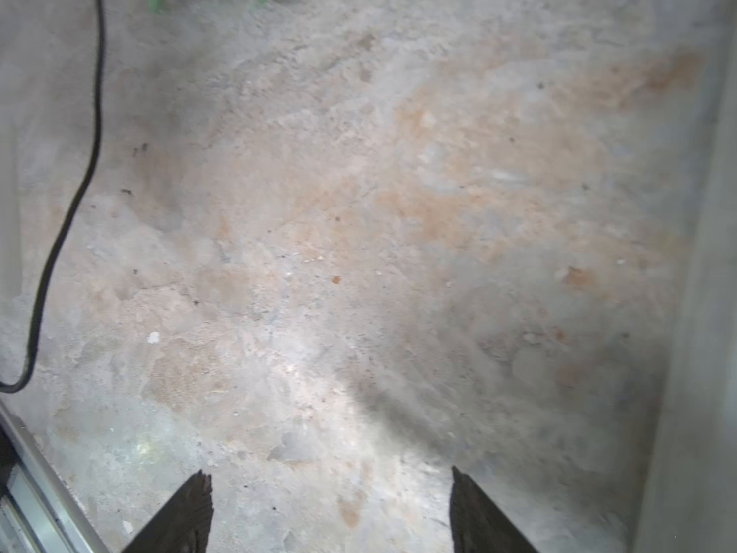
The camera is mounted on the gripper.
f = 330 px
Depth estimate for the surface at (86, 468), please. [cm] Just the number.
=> 19.0
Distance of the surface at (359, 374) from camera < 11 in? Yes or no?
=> yes
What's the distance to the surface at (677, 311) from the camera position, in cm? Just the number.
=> 11.5
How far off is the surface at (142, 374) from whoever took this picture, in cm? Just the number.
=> 17.9
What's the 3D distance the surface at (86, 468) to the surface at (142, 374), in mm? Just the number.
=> 83
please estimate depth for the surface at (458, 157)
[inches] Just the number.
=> 5.4
